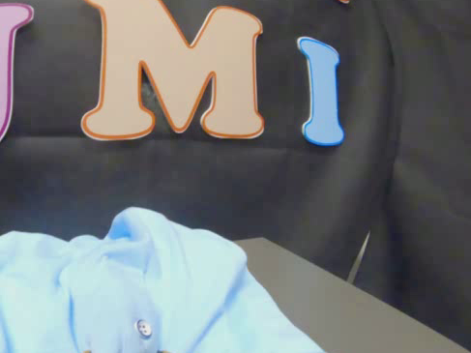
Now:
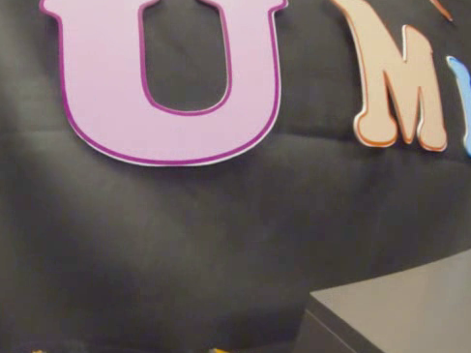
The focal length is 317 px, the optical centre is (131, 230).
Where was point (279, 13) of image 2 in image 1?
[23, 28]
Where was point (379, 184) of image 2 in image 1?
[141, 175]
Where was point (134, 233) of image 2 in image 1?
out of view
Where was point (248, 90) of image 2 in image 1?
out of view
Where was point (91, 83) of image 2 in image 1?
out of view
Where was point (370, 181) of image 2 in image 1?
[127, 172]
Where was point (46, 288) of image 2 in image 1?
out of view
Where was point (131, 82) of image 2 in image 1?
out of view
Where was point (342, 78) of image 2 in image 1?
[87, 77]
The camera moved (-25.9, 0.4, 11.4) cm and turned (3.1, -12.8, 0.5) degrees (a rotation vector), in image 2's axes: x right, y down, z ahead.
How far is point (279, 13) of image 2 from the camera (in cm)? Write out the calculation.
Match in image 1: (23, 28)
Lens distortion: too large to triangulate
Depth by eye ≈ 28.2 cm
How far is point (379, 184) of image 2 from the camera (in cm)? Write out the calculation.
Match in image 1: (141, 175)
Lens distortion: too large to triangulate
Depth by eye ≈ 37.0 cm
